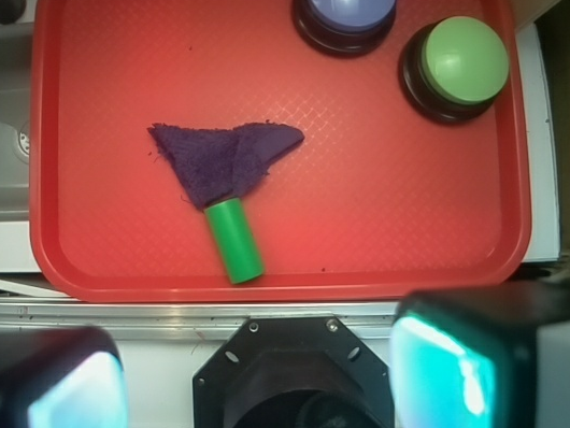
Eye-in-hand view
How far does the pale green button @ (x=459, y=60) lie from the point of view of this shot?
10.9 in.
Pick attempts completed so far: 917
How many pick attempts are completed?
917 pick attempts have been completed so far.
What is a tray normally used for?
Carrying or holding items
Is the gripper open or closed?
Open
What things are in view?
Red tray, purple cloth, green cylinder, two round buttons, gripper
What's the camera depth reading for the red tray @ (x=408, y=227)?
11.7 in.
